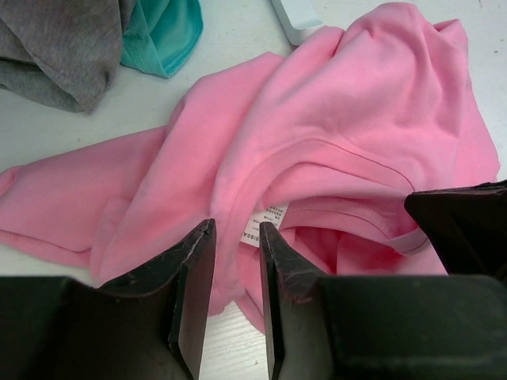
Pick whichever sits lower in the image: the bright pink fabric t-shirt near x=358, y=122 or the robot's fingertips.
the robot's fingertips

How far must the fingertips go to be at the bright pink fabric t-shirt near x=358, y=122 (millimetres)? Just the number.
159

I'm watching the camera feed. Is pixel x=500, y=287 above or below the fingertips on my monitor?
below

